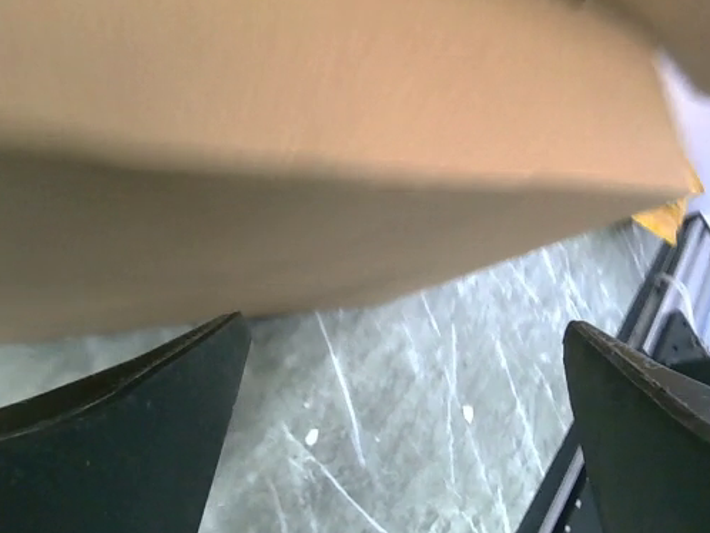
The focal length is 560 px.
The Euclidean distance from the gripper fingertips to the cardboard at pixel x=273, y=114 is 2.9 in.
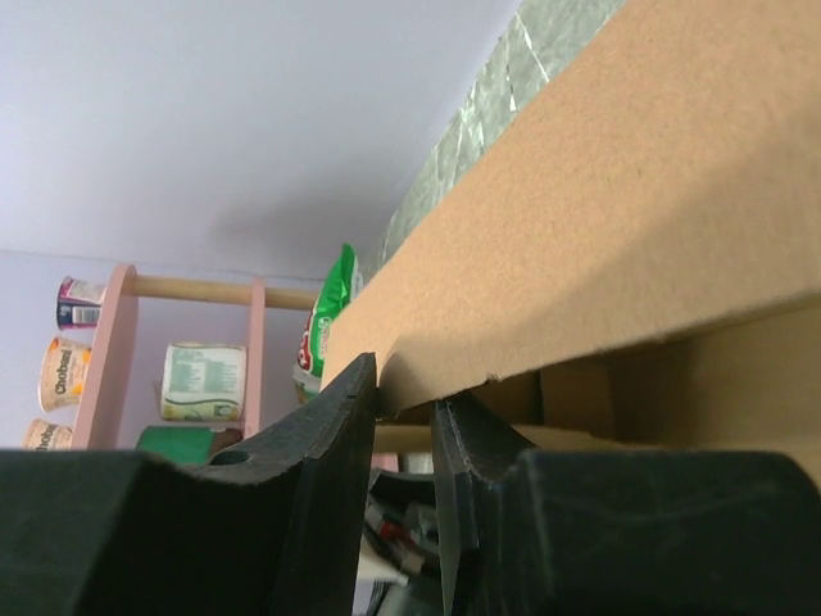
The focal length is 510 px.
The Euclidean distance from the gripper fingertips to the cardboard at pixel x=643, y=211 is 3.4 in.
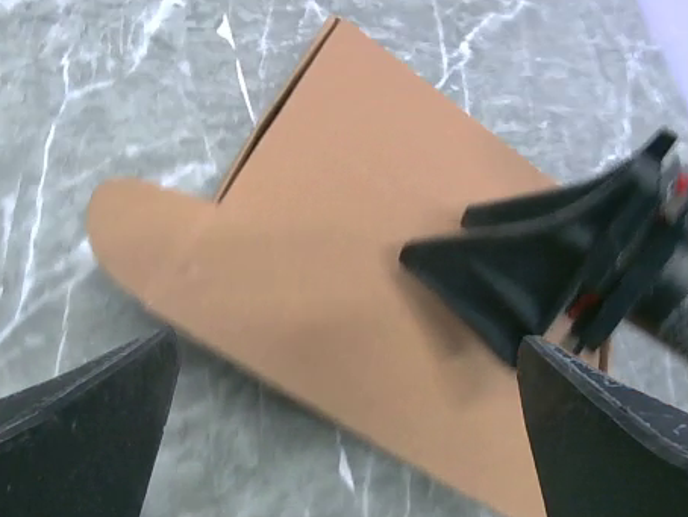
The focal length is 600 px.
The Euclidean distance from the gripper fingertips to the cardboard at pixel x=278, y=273 is 5.5 in.
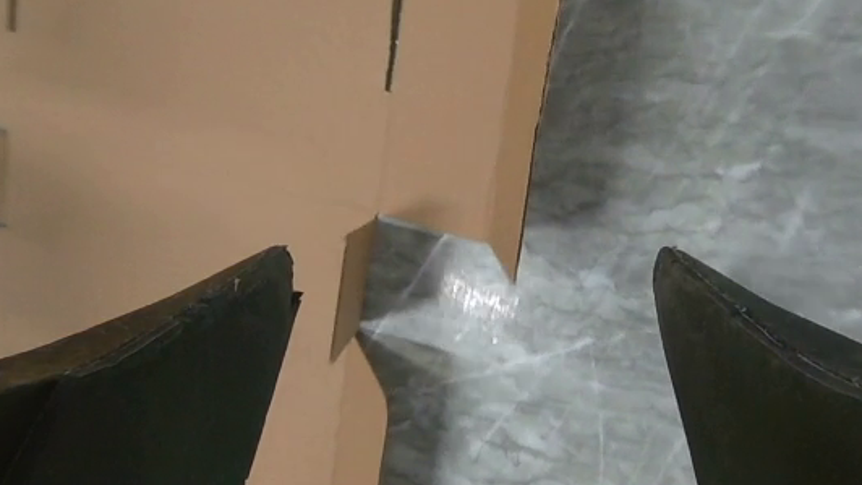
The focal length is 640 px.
The Euclidean distance from the gripper fingertips to the cardboard at pixel x=261, y=21 is 9.4 in.
